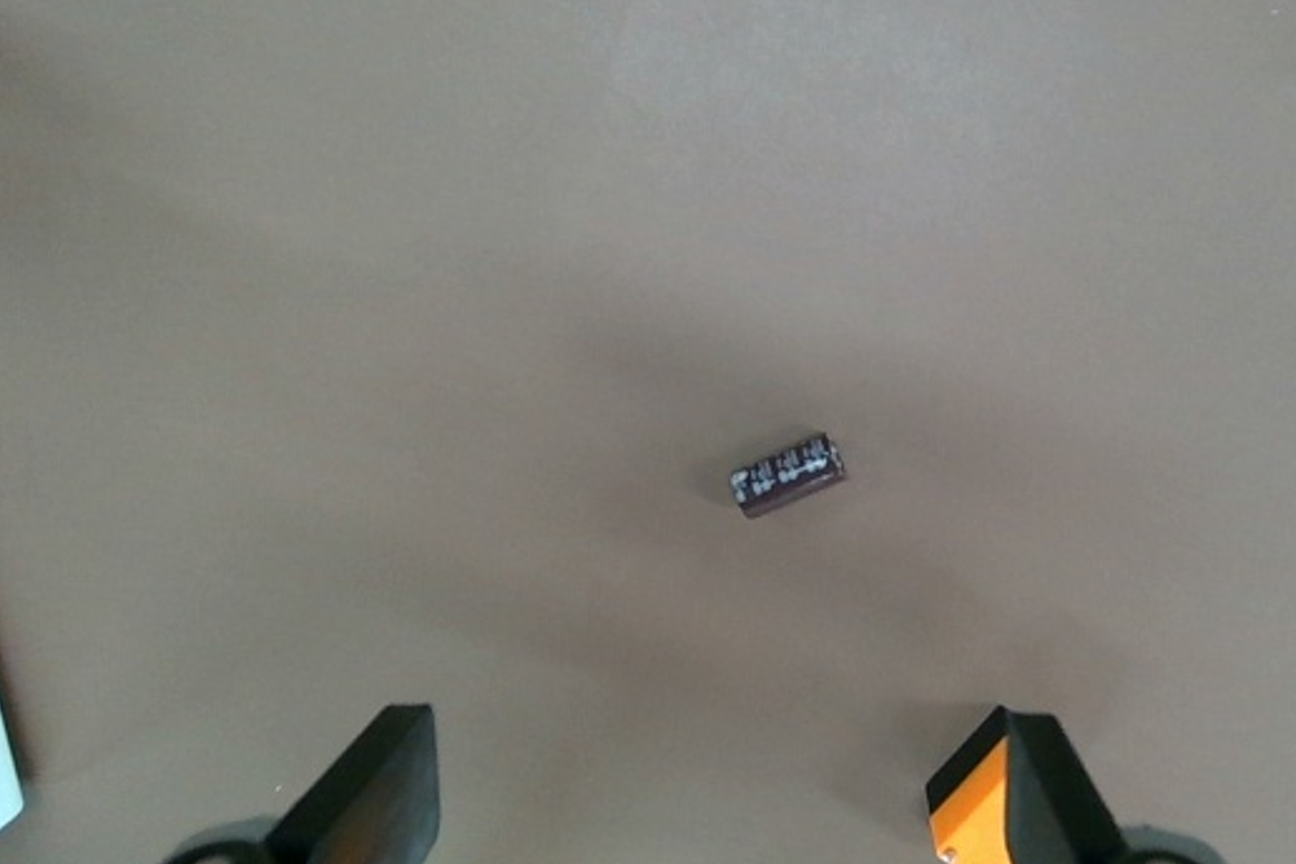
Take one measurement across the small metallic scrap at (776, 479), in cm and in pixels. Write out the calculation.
True size ≈ 6.4 cm
Edges: (734, 498), (838, 453)
Apparent size = √((838 - 734)² + (498 - 453)²) = 113 px
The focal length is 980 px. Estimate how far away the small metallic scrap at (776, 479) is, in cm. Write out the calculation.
Depth = focal length × true size / apparent size = 980 × 6.4 / 113 = 55.5 cm
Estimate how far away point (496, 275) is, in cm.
55.8
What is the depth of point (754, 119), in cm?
53.7
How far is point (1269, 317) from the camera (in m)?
0.554
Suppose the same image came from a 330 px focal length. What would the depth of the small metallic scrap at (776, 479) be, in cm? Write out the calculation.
Depth = focal length × true size / apparent size = 330 × 6.4 / 113 = 18.7 cm
